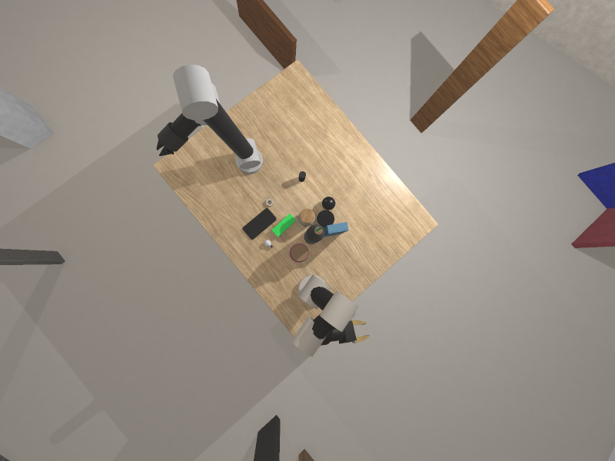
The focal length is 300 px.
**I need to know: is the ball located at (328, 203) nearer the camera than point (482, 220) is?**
Yes.

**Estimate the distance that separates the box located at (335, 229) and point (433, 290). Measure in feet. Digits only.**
4.9

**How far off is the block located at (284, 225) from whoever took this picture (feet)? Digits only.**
4.7

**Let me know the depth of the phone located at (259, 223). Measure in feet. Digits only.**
4.8

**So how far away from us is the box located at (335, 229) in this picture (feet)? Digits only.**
4.3

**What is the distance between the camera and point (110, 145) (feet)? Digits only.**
7.6

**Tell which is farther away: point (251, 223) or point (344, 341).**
point (251, 223)

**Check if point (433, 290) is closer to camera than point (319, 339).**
No.

